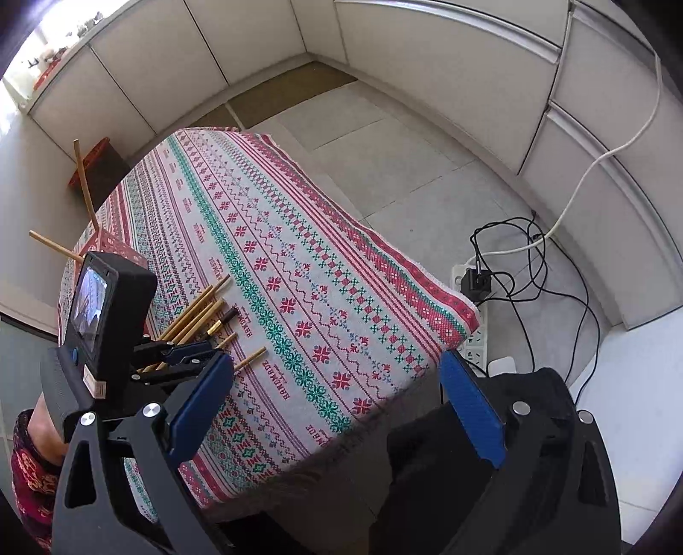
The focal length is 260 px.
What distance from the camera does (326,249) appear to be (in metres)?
0.259

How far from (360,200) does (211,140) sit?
361 mm

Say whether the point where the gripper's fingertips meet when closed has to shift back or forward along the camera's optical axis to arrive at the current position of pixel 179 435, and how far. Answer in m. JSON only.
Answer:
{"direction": "back", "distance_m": 0.069}

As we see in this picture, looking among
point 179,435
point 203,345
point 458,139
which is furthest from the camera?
point 458,139

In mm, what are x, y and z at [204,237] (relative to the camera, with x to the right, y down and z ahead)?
(-171, -58, 304)

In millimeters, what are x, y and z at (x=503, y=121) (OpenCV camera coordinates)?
(344, -333, 389)

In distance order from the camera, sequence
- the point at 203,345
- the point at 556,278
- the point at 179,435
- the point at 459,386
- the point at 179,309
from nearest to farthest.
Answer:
1. the point at 179,435
2. the point at 459,386
3. the point at 203,345
4. the point at 179,309
5. the point at 556,278

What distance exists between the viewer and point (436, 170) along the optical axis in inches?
23.41

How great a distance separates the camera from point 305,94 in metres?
0.845

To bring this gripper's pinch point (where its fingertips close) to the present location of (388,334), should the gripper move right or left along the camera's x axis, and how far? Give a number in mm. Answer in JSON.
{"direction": "right", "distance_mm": 43}

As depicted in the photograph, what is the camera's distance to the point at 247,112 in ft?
2.871

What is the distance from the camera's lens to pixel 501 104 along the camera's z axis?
36.0 cm

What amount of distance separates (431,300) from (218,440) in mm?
253

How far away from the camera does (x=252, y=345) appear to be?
0.241 m

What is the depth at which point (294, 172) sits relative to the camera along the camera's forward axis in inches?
12.97

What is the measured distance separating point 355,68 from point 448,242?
74.8cm

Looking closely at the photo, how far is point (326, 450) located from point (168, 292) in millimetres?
261

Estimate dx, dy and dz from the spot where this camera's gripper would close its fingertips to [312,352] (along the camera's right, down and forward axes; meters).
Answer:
(-0.023, 0.026, 0.098)

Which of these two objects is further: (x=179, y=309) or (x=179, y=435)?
(x=179, y=309)

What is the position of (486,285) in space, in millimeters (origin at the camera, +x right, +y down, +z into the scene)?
(238, 6, 371)

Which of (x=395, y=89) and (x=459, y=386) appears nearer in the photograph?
(x=459, y=386)

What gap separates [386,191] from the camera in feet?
1.955

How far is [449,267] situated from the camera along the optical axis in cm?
50.1

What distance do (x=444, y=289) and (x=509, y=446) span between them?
20.3 centimetres

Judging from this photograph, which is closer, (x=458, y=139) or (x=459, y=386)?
(x=459, y=386)

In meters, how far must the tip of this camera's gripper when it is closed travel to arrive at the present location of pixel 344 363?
0.096

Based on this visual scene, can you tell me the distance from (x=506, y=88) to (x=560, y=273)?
0.411 meters
